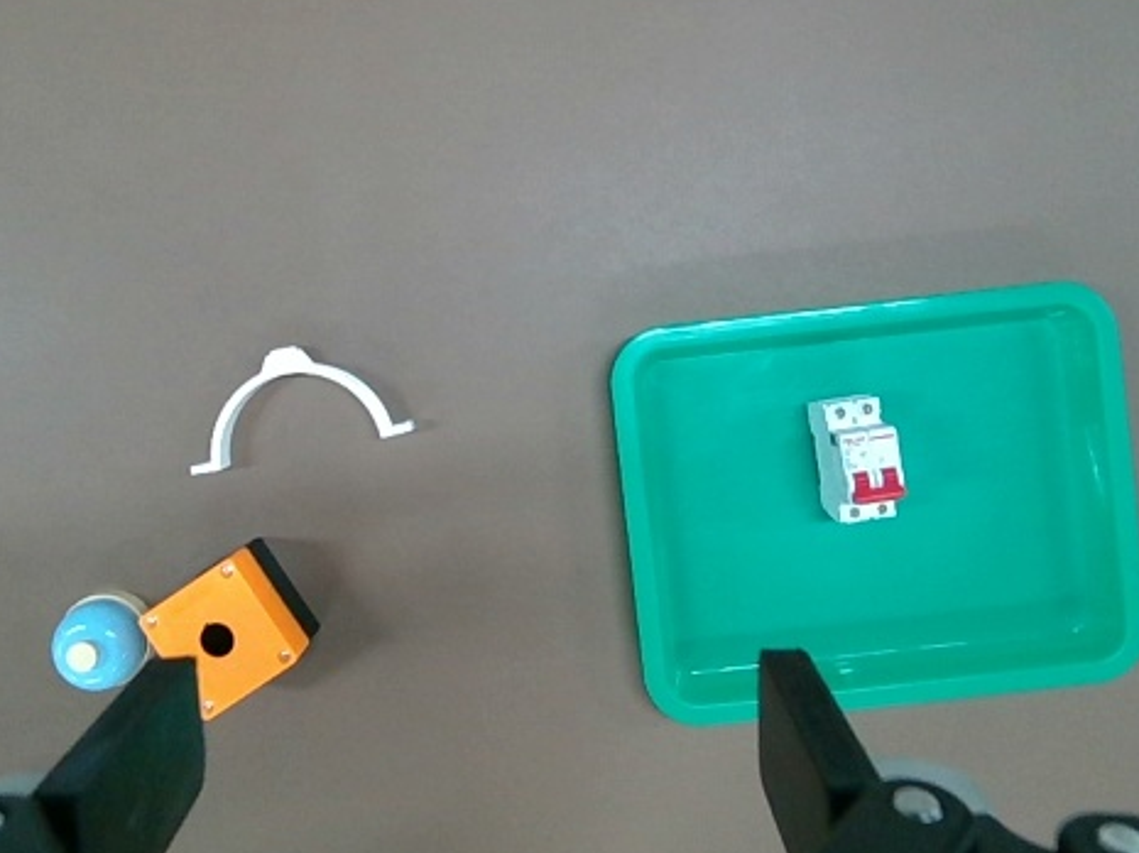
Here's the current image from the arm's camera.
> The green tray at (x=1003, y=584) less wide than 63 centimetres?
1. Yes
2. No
1. Yes
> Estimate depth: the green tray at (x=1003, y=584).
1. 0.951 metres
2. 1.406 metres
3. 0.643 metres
3. 0.643 metres
